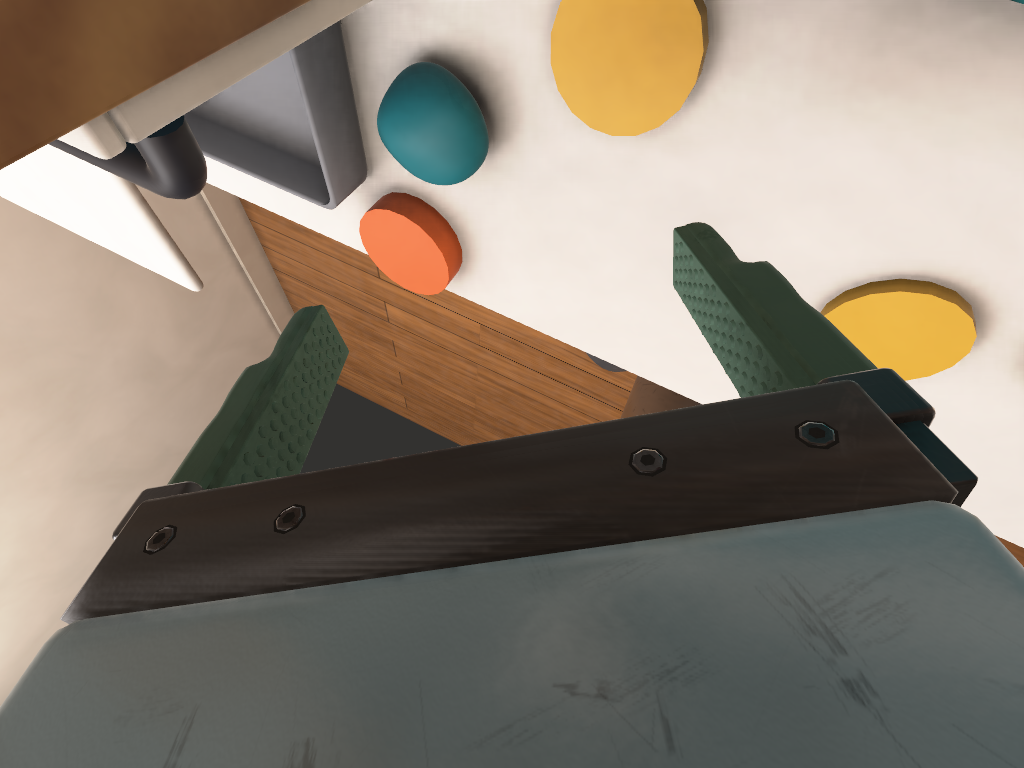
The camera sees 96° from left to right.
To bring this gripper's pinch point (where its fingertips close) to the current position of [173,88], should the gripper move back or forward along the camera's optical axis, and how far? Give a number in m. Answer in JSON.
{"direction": "back", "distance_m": 0.045}

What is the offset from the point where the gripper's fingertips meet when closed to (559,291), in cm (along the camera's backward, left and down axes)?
(-13.5, -3.4, -2.8)

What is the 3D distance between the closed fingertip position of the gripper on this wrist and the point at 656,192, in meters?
0.108

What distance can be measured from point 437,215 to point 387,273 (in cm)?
6.4

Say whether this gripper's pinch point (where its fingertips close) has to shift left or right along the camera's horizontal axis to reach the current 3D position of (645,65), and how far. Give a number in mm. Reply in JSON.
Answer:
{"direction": "right", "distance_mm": 52}

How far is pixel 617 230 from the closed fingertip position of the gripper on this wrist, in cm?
11.2

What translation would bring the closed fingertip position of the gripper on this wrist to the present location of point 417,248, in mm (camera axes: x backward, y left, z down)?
(-135, 54, -54)

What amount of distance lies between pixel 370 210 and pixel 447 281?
0.201 feet

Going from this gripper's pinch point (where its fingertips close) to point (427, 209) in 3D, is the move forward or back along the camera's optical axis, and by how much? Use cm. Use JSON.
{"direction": "forward", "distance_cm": 12.5}

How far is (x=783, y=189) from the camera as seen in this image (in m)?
0.184

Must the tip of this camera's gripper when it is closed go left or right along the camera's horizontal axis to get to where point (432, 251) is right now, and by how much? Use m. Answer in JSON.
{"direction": "left", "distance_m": 0.044}

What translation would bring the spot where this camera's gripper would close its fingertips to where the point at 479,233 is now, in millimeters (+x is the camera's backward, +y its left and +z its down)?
(-127, 15, -61)

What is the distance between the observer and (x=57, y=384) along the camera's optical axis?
4.975ft

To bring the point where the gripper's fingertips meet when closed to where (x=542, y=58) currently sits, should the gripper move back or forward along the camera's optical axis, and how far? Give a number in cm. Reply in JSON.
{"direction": "forward", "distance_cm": 3.6}

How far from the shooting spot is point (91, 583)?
0.065 m

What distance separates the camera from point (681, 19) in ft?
0.495

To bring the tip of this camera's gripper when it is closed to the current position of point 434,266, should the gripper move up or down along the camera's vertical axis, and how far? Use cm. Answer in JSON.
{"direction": "up", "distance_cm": 4.5}

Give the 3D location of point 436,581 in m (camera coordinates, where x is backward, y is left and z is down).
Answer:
(-0.053, 0.009, 0.023)

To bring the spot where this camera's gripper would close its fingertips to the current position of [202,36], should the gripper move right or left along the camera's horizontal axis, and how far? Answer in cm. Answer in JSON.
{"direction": "left", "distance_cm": 6.3}

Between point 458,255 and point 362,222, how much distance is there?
0.063 meters
